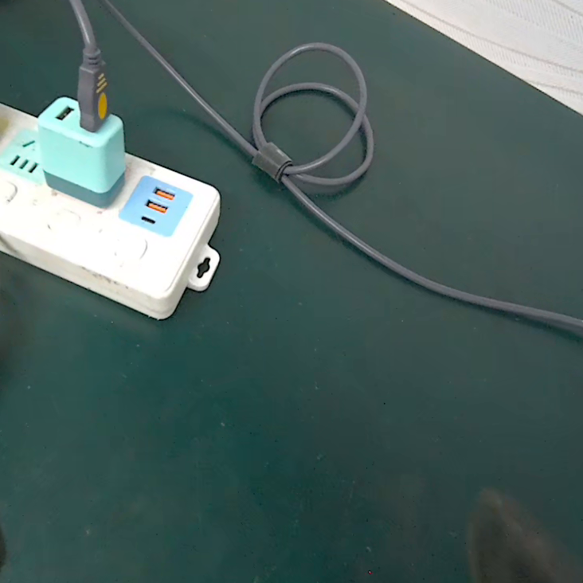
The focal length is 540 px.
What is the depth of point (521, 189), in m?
0.41
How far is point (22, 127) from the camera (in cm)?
34.8
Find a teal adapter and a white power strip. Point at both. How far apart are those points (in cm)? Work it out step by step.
Teal adapter: at (81, 156), depth ≈ 29.2 cm
White power strip: at (129, 249), depth ≈ 30.5 cm
Offset across the image ≈ 5.3 cm
Depth offset = 30.5 - 29.2 = 1.3 cm
Total distance = sqrt(offset across the image^2 + depth offset^2) = sqrt(5.3^2 + 1.3^2) = 5.5 cm
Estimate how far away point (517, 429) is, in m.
0.30
